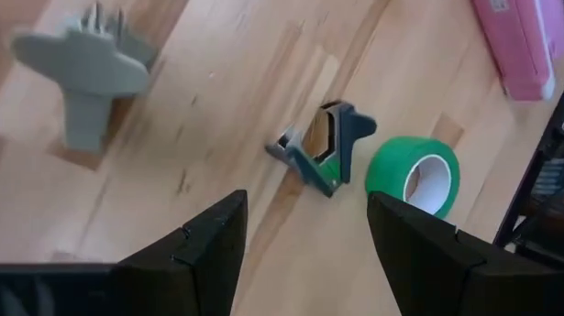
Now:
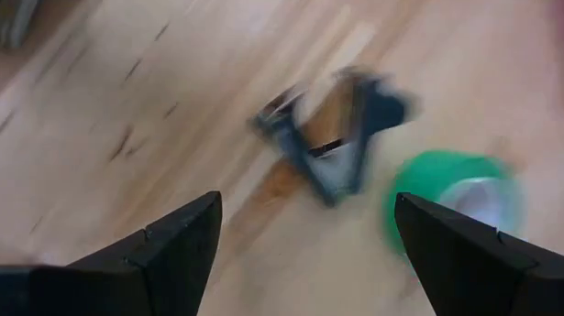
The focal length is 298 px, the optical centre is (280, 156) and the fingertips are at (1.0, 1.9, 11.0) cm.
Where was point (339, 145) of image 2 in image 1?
[330, 153]
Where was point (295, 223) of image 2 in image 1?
[306, 211]
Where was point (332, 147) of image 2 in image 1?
[326, 155]
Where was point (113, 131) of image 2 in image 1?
[174, 175]
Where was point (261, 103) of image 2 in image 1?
[271, 133]
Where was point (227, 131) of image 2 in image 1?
[250, 158]
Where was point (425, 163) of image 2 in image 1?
[390, 149]
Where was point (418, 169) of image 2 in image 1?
[385, 156]
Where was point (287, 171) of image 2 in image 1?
[295, 177]
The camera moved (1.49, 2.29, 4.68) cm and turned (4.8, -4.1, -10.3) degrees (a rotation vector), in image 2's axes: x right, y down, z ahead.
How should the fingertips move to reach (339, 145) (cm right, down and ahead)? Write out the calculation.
Match in image 1: (330, 153)
Lens distortion: small
Without the rotation = (330, 153) rotated by (-4.8, 4.1, 10.3) degrees = (350, 189)
Shift in y = 189 − 145 = 44 px
Pixels from centre = 189 − 156 = 33 px
Depth = (focal length × move down − pixels from centre × move ahead) ÷ shift = (298 × 2.29 − 33 × 4.68) ÷ 44 = (682.42 − 154.44) ÷ 44 = 527.98 ÷ 44 = 12.0 cm
Right of the camera = (x − centre x) × depth ÷ focal length = (339 − 280) × 12.0 ÷ 298 = 2.4 cm
Down from the camera = (y − centre y) × depth ÷ focal length = (145 − 156) × 12.0 ÷ 298 = -0.4 cm
From the fingertips = (right, down, depth) − fingertips = (2.4, -0.4, 12.0) − (1.0, 1.9, 11.0) = (1.4, -2.3, 1.0) cm
Would the fingertips close on that exact spot? no
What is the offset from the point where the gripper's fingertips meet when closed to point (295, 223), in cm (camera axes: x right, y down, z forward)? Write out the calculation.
Match in image 1: (306, 211)
Lens distortion: small
Without the rotation = (306, 211) rotated by (-4.8, 4.1, 10.3) degrees = (315, 244)
Shift in y = 244 − 223 = 21 px
Pixels from centre = 244 − 156 = 88 px
Depth = (focal length × move down − pixels from centre × move ahead) ÷ shift = (298 × 2.29 − 88 × 4.68) ÷ 21 = (682.42 − 411.84) ÷ 21 = 270.58 ÷ 21 = 12.9 cm
Right of the camera = (x − centre x) × depth ÷ focal length = (295 − 280) × 12.9 ÷ 298 = 0.6 cm
Down from the camera = (y − centre y) × depth ÷ focal length = (223 − 156) × 12.9 ÷ 298 = 2.9 cm
From the fingertips = (right, down, depth) − fingertips = (0.6, 2.9, 12.9) − (1.0, 1.9, 11.0) = (-0.4, 1.0, 1.9) cm
Would the fingertips close on that exact spot? maybe
